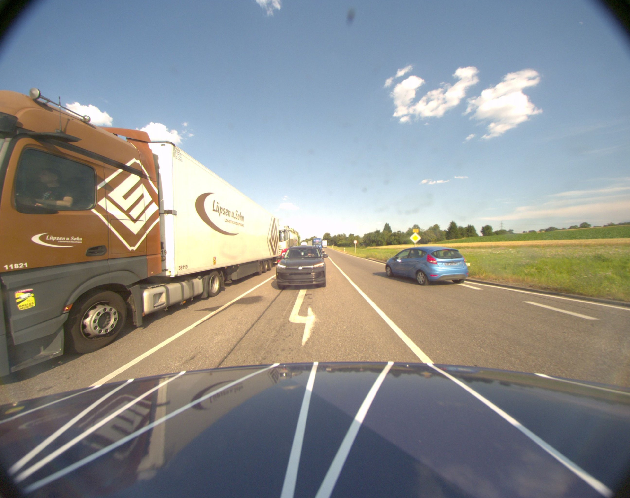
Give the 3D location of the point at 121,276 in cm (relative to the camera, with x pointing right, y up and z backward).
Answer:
(-335, -43, -381)

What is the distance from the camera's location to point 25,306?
8.40 ft

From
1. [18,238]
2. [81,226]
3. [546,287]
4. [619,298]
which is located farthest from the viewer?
[546,287]

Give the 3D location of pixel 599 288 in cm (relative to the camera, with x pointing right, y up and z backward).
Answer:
(870, -112, -679)

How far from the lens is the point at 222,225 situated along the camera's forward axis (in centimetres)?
771

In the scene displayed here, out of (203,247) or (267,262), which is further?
(267,262)

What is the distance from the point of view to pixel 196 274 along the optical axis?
624cm

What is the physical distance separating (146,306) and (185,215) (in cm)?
231

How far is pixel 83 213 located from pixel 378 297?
22.9 feet

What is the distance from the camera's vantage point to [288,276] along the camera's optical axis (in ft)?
24.7

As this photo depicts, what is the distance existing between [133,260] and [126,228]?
1.92 ft

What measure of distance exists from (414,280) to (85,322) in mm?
8875

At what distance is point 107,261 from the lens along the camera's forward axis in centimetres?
358

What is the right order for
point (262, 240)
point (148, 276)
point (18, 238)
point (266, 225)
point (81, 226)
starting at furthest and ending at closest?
point (266, 225)
point (262, 240)
point (148, 276)
point (81, 226)
point (18, 238)

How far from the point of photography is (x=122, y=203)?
3853mm

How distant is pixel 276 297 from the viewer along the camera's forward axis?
759 cm

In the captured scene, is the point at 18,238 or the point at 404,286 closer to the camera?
the point at 18,238

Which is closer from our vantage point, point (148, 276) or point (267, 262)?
point (148, 276)

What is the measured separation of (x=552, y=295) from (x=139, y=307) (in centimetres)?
1054

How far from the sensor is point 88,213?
10.9ft

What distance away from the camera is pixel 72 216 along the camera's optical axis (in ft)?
10.3

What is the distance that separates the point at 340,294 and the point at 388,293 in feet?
5.37

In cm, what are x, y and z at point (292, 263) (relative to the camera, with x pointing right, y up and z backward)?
(-89, -46, -822)
